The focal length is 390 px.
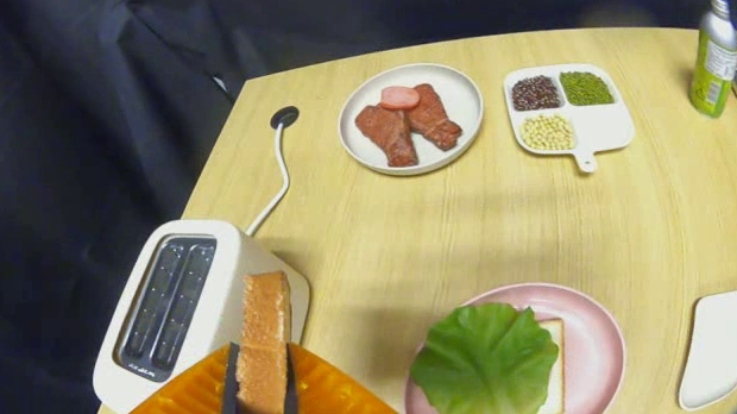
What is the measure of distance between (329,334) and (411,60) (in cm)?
52.0

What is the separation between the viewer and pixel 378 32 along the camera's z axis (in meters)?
0.757

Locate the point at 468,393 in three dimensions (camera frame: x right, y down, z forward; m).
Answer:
(0.100, 0.185, 0.304)

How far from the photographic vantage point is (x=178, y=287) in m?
0.296

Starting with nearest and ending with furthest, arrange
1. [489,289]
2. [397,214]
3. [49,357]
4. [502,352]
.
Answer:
[502,352] < [489,289] < [397,214] < [49,357]

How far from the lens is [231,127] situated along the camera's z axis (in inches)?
27.39

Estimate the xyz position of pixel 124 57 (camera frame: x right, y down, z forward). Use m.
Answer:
(-0.578, -0.429, 0.754)

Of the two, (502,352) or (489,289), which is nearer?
(502,352)

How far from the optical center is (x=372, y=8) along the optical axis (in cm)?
69.8

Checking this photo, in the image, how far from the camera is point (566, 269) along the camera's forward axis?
0.367 m

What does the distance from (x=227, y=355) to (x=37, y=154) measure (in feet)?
2.844

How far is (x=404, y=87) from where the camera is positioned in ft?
1.841

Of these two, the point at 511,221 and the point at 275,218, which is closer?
the point at 511,221

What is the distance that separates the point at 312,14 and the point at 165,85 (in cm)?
44.5

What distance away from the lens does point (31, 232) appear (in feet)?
2.031

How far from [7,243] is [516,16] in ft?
3.824

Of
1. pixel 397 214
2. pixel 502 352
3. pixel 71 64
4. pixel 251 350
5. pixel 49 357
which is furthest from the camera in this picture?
pixel 71 64

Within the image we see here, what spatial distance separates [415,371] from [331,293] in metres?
0.154

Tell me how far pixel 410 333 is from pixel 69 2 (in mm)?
1058

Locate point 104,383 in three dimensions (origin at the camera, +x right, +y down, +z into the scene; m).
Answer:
(-0.216, 0.186, 0.250)

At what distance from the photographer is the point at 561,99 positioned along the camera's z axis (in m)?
0.463

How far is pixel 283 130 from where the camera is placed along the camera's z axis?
636 mm

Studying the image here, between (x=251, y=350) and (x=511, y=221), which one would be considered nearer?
(x=251, y=350)
